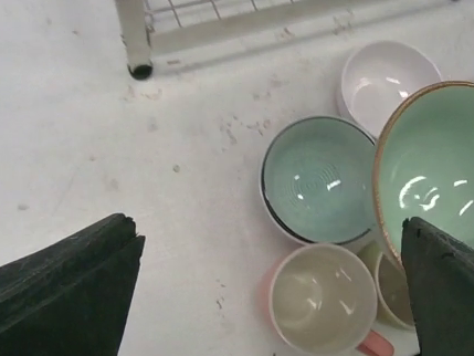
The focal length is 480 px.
Query: Based on the image, should the gripper go left or right to approach the small ringed bowl at pixel [322, 181]?
Result: right
Query: quick one: in the image, would the white bowl at pixel [387, 81] go down or up to get to the pink mug?
Result: down
Query: Which side of the image should the white bowl at pixel [387, 81] move toward to become horizontally centred?
Result: left
Query: In the image, to move the white bowl at pixel [387, 81] to the small ringed bowl at pixel [322, 181], is the direction down or up?
Result: down
